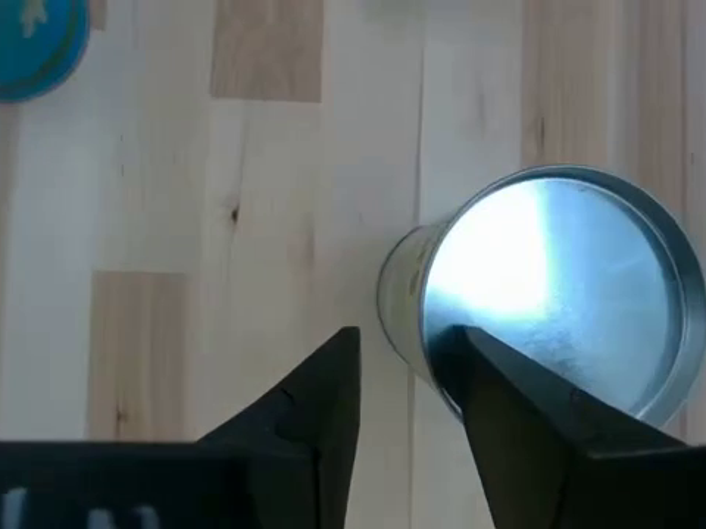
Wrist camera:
depth of pixel (340,206) = 20.4 cm
pixel (349,281) camera distance = 20.3 cm
line length pixel (639,84) to pixel (630,216) = 13.7 cm
camera range to pixel (124,143) = 20.2 cm
estimated 3D distance, pixel (381,415) to pixel (349,281) = 5.8 cm
